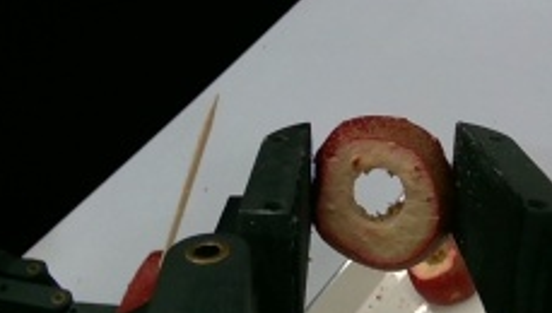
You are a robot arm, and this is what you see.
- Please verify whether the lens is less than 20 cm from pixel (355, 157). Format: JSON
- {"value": true}
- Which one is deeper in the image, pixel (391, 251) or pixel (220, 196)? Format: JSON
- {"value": "pixel (220, 196)"}
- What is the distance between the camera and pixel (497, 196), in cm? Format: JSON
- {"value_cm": 7.6}
